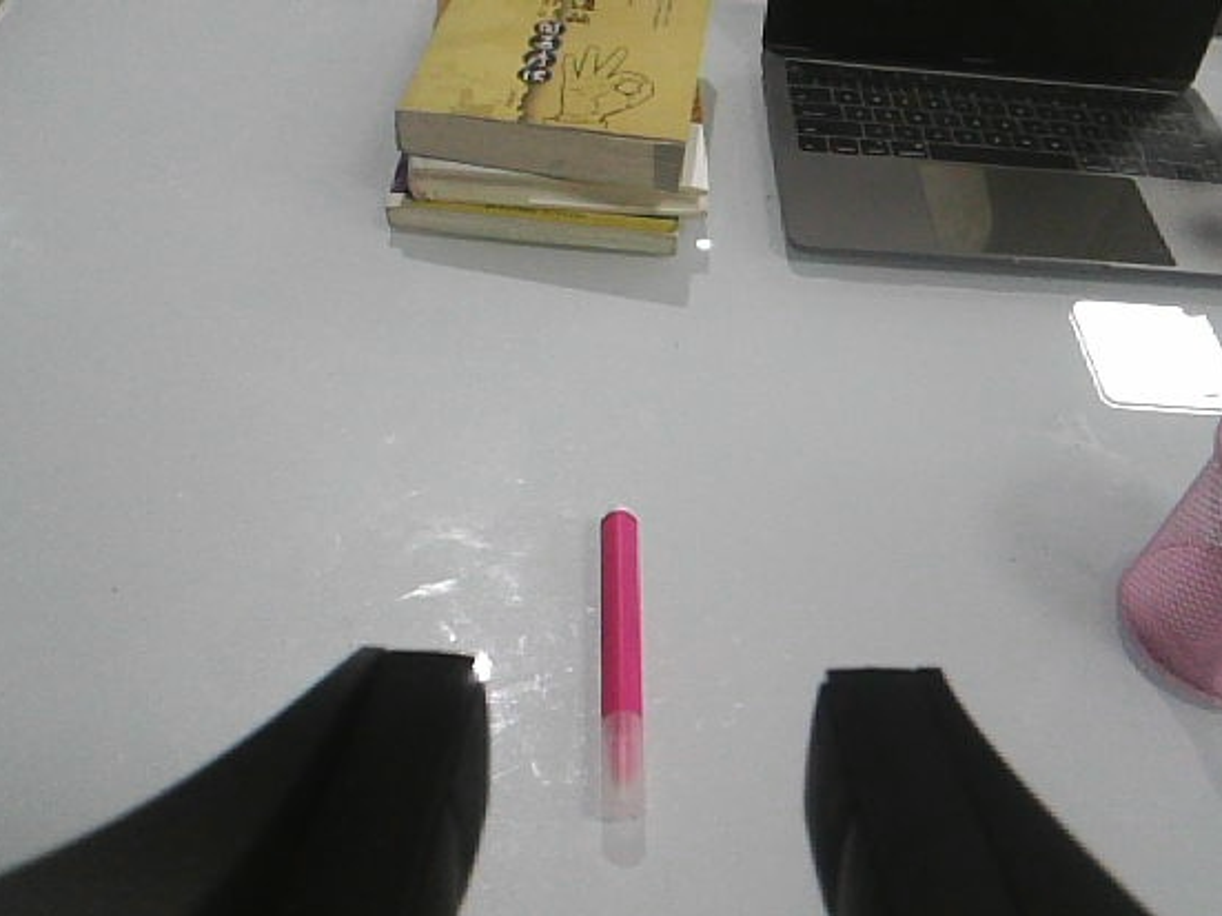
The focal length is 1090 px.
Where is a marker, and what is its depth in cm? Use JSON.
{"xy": [624, 781], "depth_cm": 38.6}
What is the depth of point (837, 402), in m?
0.53
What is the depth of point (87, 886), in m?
0.07
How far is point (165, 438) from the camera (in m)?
0.47
